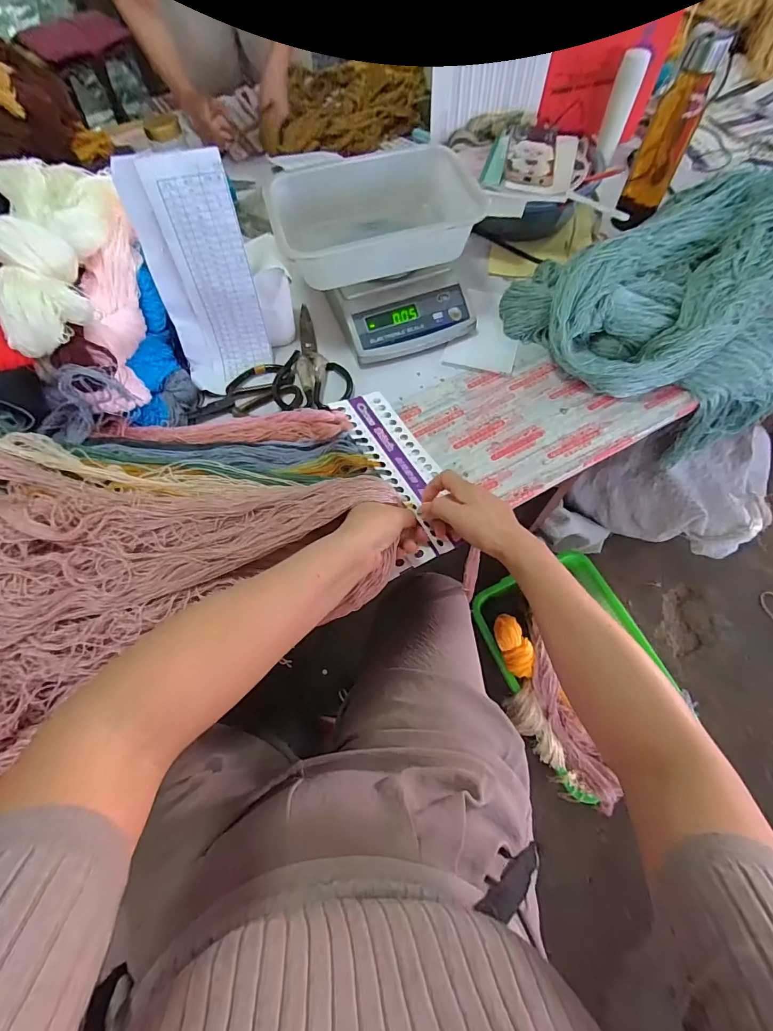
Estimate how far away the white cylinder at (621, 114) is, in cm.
75.5
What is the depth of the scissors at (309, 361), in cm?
62.9
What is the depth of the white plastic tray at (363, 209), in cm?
61.3
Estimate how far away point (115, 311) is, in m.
0.487
